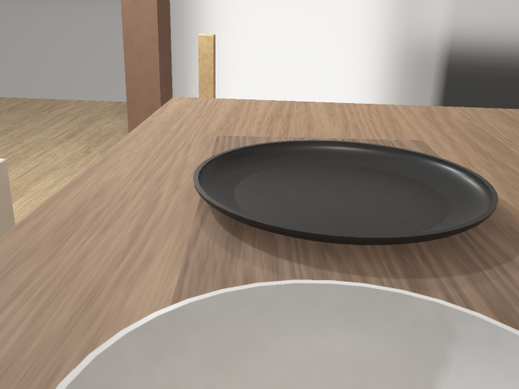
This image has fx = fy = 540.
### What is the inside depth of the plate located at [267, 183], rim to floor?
18 millimeters

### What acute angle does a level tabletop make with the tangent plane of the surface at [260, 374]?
38°

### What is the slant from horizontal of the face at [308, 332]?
55°

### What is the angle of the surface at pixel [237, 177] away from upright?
75°

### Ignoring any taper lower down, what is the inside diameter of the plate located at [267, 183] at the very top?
258 millimeters

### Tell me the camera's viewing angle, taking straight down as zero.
70°

